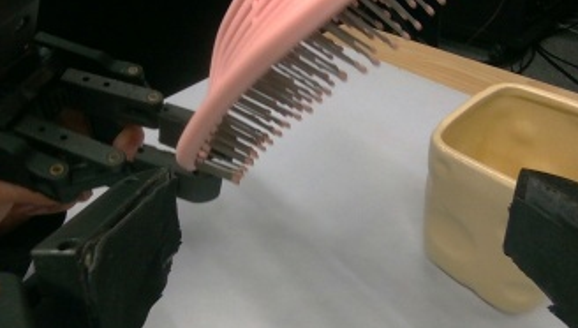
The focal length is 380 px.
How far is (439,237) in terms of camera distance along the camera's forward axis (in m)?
0.240

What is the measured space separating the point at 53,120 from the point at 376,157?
26.4cm

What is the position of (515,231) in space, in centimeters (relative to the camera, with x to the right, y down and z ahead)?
(5.2, 1.6, 8.6)

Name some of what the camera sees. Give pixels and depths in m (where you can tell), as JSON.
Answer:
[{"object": "brush", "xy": [282, 41]}, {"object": "cup", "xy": [473, 217], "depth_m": 0.203}]

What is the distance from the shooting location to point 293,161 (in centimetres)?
38.4

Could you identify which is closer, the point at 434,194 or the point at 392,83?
the point at 434,194

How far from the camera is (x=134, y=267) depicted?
0.236 feet

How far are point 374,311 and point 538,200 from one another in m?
0.200

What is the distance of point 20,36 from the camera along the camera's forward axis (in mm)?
176

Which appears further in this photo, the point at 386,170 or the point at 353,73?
the point at 353,73

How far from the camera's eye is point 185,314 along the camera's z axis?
0.925 feet

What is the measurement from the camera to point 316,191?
34.8 centimetres

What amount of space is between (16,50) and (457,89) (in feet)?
1.406

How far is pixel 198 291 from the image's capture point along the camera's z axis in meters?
0.295

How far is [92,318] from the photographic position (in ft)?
0.203

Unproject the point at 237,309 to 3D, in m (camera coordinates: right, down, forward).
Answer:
(-0.037, 0.105, 0.278)

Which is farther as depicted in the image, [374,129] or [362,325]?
[374,129]

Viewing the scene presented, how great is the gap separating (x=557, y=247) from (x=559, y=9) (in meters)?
1.937
